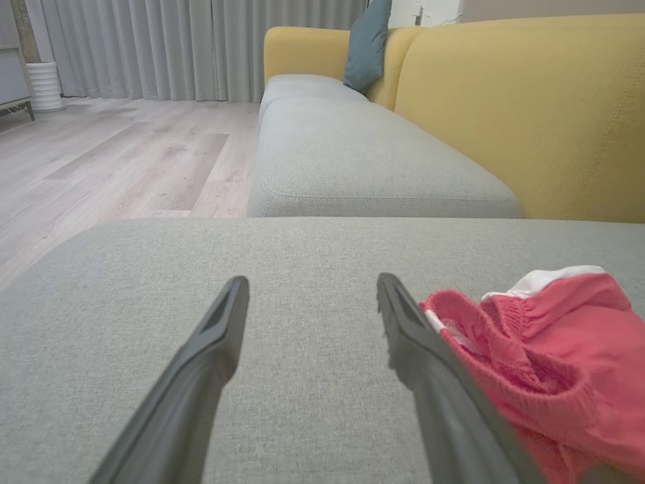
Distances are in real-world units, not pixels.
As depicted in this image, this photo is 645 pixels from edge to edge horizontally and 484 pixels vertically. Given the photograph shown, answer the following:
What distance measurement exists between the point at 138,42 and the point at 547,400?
13.225 ft

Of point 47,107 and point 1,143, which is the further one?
point 47,107

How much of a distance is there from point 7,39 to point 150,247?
350.6 cm

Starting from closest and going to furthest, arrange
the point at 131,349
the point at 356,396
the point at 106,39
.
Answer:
1. the point at 356,396
2. the point at 131,349
3. the point at 106,39

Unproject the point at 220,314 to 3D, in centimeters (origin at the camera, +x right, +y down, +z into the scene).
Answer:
(-2.8, 2.0, 9.0)

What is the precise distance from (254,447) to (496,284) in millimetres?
265

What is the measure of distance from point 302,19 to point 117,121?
1.998m

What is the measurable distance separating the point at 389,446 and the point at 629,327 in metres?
0.175

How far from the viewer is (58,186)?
53.96 inches

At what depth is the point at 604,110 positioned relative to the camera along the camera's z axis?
1.879 ft

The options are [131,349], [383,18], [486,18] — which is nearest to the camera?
[131,349]

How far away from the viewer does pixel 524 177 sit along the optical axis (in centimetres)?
73.4

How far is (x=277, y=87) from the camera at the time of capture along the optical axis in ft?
6.250

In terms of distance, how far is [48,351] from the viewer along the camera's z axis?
0.760 feet

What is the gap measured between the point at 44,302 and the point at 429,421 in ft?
1.138

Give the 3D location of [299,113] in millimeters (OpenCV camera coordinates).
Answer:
(-78, -429, 1116)

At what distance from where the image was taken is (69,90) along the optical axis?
3.221 m

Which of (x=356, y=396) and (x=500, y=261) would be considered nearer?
(x=356, y=396)

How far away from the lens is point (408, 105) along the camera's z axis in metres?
1.401

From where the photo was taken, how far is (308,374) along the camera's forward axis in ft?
0.741

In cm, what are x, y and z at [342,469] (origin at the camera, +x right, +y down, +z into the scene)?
(1.1, 12.8, 17.7)

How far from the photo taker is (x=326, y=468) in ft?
0.582

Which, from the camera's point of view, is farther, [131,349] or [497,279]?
[497,279]
